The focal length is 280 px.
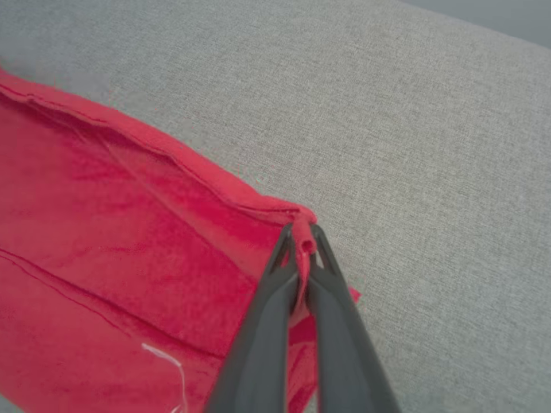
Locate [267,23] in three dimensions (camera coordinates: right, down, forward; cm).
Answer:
(-0.8, -16.1, 24.5)

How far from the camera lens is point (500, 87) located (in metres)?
0.21

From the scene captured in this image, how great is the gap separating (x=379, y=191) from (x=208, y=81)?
6.14 inches

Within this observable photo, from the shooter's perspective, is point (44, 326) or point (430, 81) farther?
point (430, 81)

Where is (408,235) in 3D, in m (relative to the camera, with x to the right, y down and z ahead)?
(0.084, 0.018, 0.173)

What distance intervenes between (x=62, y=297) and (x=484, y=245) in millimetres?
268

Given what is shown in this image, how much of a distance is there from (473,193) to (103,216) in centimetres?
25.0

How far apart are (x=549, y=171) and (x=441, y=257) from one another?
0.11 m

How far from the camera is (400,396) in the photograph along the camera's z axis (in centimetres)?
14.9

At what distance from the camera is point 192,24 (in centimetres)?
24.9

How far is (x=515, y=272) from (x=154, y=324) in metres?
0.22

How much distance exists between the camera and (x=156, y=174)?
19.6cm

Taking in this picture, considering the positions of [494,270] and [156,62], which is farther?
[156,62]

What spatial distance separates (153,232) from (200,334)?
0.237 feet

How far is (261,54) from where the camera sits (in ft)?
0.76

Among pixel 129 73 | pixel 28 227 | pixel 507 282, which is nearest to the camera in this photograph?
pixel 507 282

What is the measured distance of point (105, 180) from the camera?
0.20 meters

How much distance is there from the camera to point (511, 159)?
0.609 ft

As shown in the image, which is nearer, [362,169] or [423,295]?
[423,295]

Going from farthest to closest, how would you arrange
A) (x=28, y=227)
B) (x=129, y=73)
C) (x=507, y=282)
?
(x=129, y=73) > (x=28, y=227) > (x=507, y=282)

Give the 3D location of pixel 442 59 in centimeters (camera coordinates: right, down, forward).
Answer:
(13.8, -12.1, 22.1)

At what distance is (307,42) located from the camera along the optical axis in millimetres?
233

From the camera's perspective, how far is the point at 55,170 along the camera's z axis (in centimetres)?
21.1
